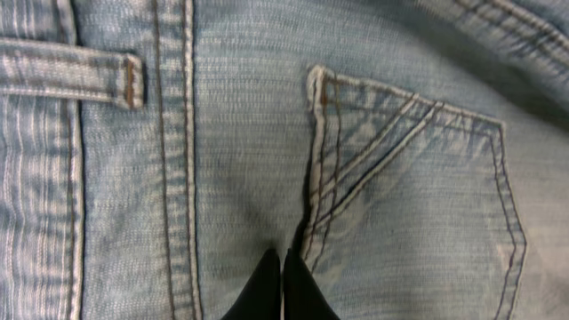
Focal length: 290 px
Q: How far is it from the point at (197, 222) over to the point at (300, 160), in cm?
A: 5.0
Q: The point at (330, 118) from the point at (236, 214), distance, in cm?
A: 5.8
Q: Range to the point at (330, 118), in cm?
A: 12.8
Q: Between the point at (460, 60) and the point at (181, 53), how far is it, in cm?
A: 13.6
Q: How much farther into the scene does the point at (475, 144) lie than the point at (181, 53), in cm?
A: 5.5
